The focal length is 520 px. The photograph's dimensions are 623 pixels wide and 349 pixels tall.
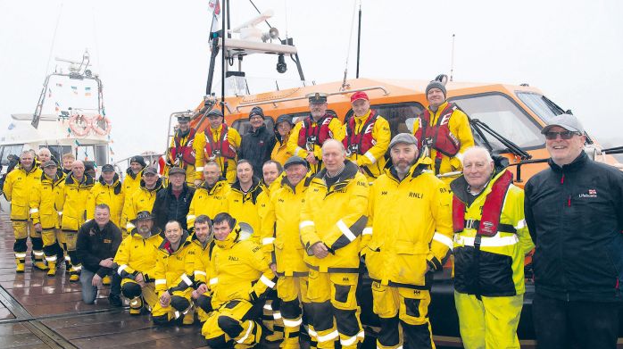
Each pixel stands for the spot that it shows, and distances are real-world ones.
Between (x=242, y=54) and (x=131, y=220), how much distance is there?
348 centimetres

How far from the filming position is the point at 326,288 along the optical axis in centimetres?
398

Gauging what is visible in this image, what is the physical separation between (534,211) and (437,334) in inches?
59.0

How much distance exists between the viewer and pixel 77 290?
22.2ft

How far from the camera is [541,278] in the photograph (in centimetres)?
286

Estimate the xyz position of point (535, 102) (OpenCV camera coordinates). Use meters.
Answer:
(2.12, -0.68, 4.95)

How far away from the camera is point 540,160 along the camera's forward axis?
388cm

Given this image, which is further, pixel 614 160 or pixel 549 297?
pixel 614 160

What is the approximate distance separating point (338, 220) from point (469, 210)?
102 cm

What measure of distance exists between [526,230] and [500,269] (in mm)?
282

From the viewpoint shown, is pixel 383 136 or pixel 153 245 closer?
pixel 383 136

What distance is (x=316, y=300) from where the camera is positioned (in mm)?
4003

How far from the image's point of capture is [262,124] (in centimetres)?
613

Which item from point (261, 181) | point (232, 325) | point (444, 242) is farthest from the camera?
point (261, 181)

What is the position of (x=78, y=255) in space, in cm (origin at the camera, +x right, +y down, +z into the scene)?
(-282, 99, 635)

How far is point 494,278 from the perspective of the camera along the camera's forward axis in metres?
3.09

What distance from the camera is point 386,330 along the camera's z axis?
367cm

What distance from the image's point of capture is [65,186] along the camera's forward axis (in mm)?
7601

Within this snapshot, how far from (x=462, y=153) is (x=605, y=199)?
1.71m

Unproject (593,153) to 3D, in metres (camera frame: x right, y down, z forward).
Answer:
(2.08, -0.16, 3.85)

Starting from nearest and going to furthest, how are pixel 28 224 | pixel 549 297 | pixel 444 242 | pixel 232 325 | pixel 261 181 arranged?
pixel 549 297, pixel 444 242, pixel 232 325, pixel 261 181, pixel 28 224

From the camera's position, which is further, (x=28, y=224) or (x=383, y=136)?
(x=28, y=224)

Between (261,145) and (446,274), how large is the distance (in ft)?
9.40
